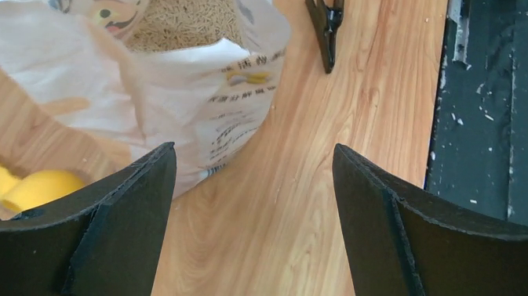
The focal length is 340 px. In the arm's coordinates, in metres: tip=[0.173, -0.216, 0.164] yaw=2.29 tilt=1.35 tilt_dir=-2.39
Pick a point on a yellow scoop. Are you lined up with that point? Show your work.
Yellow scoop: at (25, 193)
Going straight down, the gripper lands at: (276, 212)
Gap right in the image ≈ -0.192 m
Gap up in the image ≈ 0.006 m
Image right, in the arm's axes = (cos(yaw), sin(yaw)) = (cos(2.29), sin(2.29)) = (-0.659, 0.752)
Image up, in the arm's axes = (-sin(yaw), cos(yaw)) = (-0.752, -0.659)
Move = gap right * image right + gap up * image up = -0.192 * (-0.659, 0.752) + 0.006 * (-0.752, -0.659) = (0.122, -0.148) m
New position = tip + move = (0.173, -0.216) + (0.122, -0.148) = (0.295, -0.364) m
Length of the move = sqrt(0.122^2 + (-0.148)^2) = 0.192 m
Lined up (within 0.02 m)? 0.192 >= 0.02, so no
